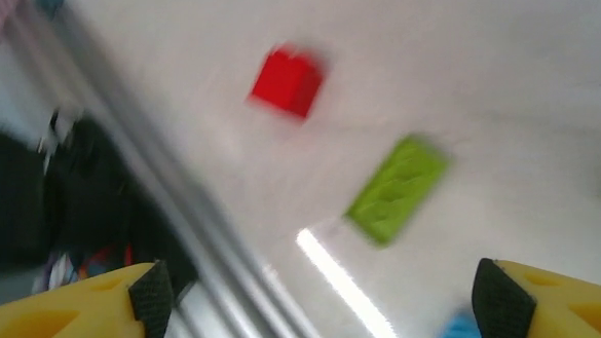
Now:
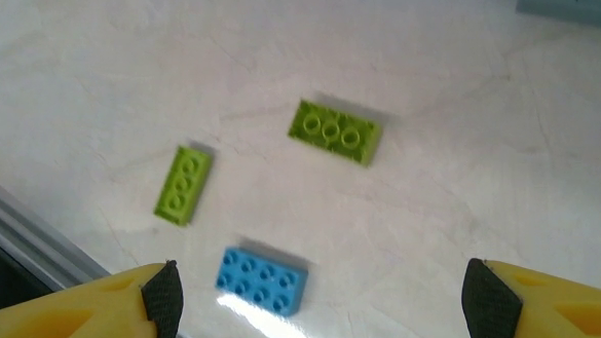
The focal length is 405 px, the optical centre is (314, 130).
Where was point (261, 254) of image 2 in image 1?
hidden
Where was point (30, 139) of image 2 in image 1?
[181, 48]
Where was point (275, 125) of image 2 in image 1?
[566, 156]
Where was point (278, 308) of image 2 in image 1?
out of view
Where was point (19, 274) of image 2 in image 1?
[146, 213]
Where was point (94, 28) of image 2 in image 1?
out of view
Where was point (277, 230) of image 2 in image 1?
hidden
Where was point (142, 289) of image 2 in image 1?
on the gripper
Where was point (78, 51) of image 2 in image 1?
out of view
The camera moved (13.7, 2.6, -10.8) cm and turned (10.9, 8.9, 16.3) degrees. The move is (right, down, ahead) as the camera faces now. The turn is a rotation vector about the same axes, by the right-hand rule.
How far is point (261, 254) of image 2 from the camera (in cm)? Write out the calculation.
Match in image 1: hidden, so can't triangulate
Estimated depth ≈ 31.5 cm
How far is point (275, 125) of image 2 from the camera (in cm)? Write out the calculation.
Match in image 1: (566, 156)
Lens distortion: small
Without the rotation = (566, 156) rotated by (-10.9, -8.9, -16.3) degrees = (497, 169)
Shift in x = 497 - 275 = 222 px
Pixels from centre = 497 - 314 = 183 px
Depth = (focal length · move right - pixels from centre · move ahead) / shift = (405 · 13.7 - 183 · (-10.8)) / 222 = (5548.5 - (-1976.4)) / 222 = 7524.9 / 222 = 33.9 cm
